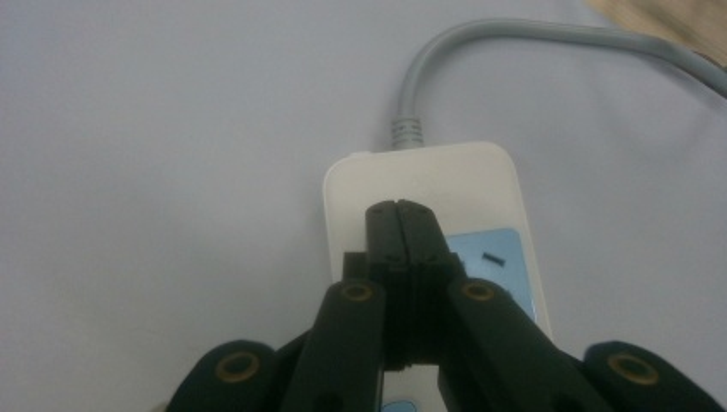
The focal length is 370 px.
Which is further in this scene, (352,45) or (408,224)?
(352,45)

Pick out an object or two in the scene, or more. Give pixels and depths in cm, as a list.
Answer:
- blue socket panel [498, 258]: 12.8 cm

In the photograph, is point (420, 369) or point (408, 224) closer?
point (408, 224)

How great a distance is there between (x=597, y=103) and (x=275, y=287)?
17.0cm

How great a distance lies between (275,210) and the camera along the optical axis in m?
0.160

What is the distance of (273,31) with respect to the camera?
0.177 meters

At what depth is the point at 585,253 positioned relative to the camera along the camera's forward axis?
16.1 centimetres

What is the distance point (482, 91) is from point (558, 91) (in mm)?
37

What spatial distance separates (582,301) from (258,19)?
7.65 inches

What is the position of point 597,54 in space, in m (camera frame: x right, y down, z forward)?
(0.115, -0.074, 0.181)

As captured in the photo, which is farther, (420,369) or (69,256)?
(69,256)

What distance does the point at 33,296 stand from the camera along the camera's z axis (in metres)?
0.149

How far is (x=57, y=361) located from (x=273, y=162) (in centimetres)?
11.5

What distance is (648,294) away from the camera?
15.9cm

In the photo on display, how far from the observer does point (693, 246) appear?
0.164 metres

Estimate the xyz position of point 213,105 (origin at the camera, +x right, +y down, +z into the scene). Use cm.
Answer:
(-6.8, -4.5, 16.8)

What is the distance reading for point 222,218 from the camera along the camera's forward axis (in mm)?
158

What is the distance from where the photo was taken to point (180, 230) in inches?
6.15
